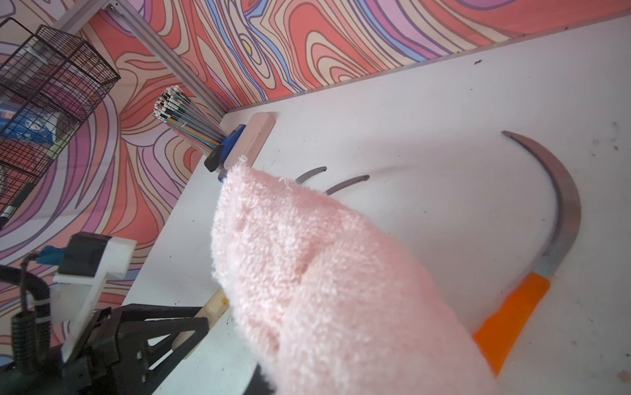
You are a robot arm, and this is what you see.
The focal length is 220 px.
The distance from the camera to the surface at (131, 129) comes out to 614 mm.
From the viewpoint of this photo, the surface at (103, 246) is 202 mm away.
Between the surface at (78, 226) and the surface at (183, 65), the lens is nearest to the surface at (78, 226).
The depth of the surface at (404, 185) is 322 mm.
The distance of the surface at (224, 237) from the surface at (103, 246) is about 178 mm.
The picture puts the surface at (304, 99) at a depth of 554 mm.
